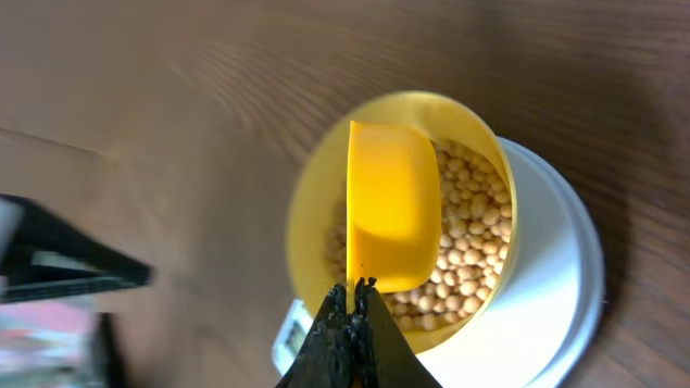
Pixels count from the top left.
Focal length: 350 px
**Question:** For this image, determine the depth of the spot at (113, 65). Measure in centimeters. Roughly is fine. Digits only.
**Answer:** 72

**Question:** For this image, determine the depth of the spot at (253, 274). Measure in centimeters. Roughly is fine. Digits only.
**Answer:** 35

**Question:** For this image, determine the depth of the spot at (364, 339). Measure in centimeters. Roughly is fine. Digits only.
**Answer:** 7

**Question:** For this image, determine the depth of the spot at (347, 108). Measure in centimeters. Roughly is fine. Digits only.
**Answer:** 31

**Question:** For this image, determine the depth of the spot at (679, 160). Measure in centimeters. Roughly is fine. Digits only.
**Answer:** 16

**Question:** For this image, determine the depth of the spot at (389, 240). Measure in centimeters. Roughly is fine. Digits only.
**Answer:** 11

